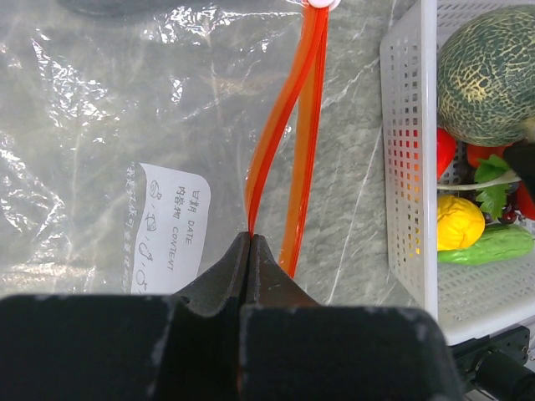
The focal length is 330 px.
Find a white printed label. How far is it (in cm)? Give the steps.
Pixel: (170, 240)
Edge pixels: (139, 228), (205, 233)
Span in pixels = sqrt((205 - 139)**2 + (233 - 228)**2) = 66 px
Physical span ~ 6.1 cm
Depth = focal length * physical span / span in pixels = 330 * 6.1 / 66 = 30.5 cm
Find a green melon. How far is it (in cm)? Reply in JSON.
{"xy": [486, 78], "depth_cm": 26.3}
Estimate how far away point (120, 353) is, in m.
0.03
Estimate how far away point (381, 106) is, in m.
0.37
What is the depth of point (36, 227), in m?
0.27
